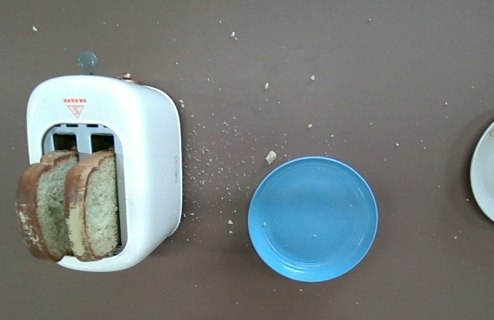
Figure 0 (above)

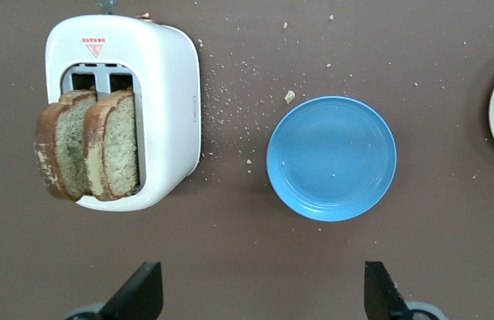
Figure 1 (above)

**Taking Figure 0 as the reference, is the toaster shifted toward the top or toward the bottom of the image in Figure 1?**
toward the top

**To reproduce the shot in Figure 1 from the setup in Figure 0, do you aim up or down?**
down

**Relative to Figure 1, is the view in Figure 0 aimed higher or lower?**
higher

